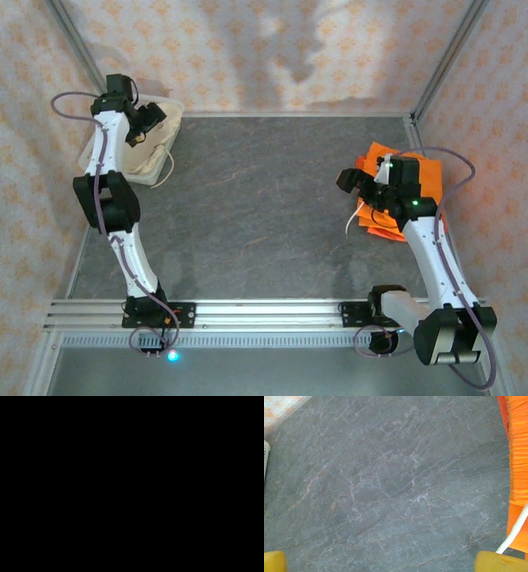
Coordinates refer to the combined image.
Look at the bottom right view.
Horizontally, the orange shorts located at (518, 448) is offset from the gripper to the right.
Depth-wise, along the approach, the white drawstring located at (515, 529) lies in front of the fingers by 7.2 cm.
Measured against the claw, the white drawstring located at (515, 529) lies right.
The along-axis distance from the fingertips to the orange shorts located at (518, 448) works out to 9.3 cm.
